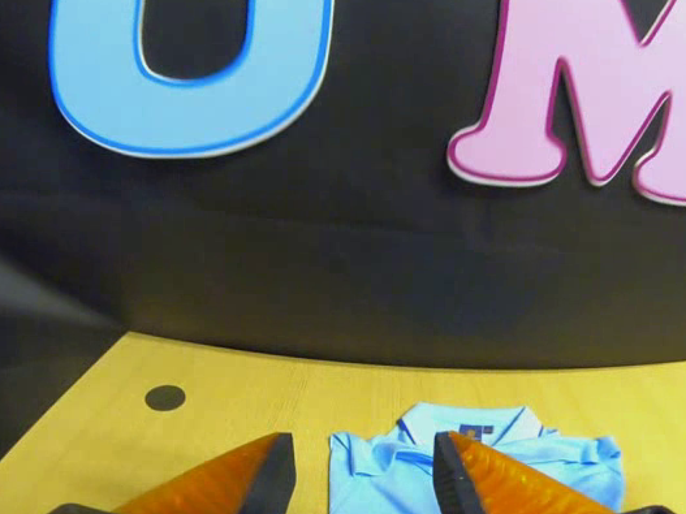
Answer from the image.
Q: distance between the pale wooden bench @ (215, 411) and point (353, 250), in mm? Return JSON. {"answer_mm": 277}
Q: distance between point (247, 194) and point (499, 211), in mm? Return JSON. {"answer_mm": 246}
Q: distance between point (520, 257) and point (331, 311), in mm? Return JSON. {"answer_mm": 228}
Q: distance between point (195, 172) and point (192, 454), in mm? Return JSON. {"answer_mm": 333}
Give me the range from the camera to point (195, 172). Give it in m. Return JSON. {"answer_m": 0.381}
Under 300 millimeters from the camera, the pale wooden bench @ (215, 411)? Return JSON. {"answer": false}
